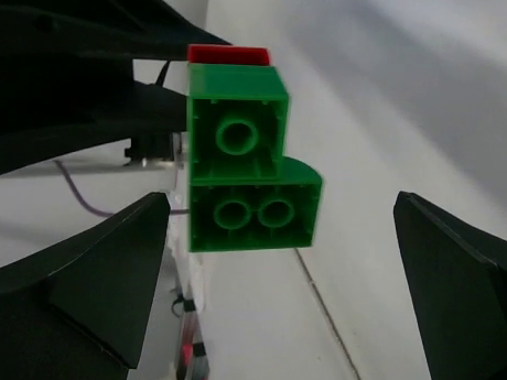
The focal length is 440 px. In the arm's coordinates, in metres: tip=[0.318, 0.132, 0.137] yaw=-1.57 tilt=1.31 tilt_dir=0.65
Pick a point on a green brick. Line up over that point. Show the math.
Green brick: pixel (235, 216)
Going straight down, the gripper lands at: (280, 202)
Error right in the image ≈ 0.001 m
Error up in the image ≈ -0.003 m
Image right, in the arm's axes = (cos(yaw), sin(yaw)) = (cos(-1.57), sin(-1.57)) = (0.001, -1.000)
Image up, in the arm's axes = (-sin(yaw), cos(yaw)) = (1.000, 0.001)
Move = error right × image right + error up × image up = 0.001 × (0.001, -1.000) + (-0.003) × (1.000, 0.001) = (-0.003, -0.001) m
Goal = tip + move = (0.318, 0.132) + (-0.003, -0.001) = (0.315, 0.131) m
Length of the move = √((-0.003)² + (-0.001)²) = 0.003 m
Lined up before the move (within 0.02 m)? 0.003 < 0.02, so yes
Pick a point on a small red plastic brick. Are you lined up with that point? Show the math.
Small red plastic brick: pixel (208, 54)
Going straight down, the gripper lands at: (280, 202)
Error right in the image ≈ -0.022 m
Error up in the image ≈ 0.054 m
Image right, in the arm's axes = (cos(yaw), sin(yaw)) = (cos(-1.57), sin(-1.57)) = (0.001, -1.000)
Image up, in the arm's axes = (-sin(yaw), cos(yaw)) = (1.000, 0.001)
Move = error right × image right + error up × image up = -0.022 × (0.001, -1.000) + 0.054 × (1.000, 0.001) = (0.054, 0.022) m
Goal = tip + move = (0.318, 0.132) + (0.054, 0.022) = (0.372, 0.154) m
Length of the move = √(0.054² + 0.022²) = 0.058 m
Lined up (within 0.02 m)? 0.058 ≥ 0.02, so no
